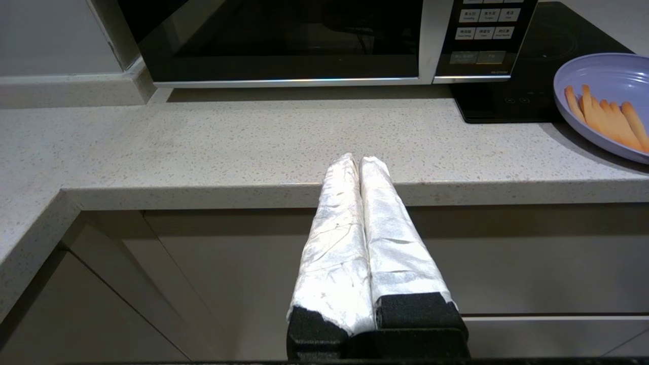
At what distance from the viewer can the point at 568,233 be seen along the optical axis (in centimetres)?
43.5

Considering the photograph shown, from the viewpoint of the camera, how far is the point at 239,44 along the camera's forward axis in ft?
1.365

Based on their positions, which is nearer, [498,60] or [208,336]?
[498,60]

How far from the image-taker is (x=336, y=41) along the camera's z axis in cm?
40.8

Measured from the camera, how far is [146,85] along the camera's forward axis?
494mm

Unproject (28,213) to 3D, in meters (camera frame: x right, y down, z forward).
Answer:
(-0.321, 0.030, 0.354)

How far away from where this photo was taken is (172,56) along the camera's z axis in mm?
431

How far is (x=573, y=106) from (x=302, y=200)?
0.353m

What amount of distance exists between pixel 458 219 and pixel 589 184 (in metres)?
0.144

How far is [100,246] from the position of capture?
1.505 feet

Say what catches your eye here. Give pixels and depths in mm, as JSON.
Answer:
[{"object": "plate", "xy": [604, 101], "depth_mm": 404}]

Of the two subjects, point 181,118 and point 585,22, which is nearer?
point 181,118

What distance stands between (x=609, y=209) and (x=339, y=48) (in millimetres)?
384

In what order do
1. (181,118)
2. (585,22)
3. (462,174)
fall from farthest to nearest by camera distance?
(585,22) → (181,118) → (462,174)

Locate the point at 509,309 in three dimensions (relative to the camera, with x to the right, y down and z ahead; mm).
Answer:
(348, 233, 617)

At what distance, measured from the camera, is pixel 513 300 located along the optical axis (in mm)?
581

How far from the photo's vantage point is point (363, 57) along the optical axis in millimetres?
420

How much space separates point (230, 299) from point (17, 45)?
496 mm
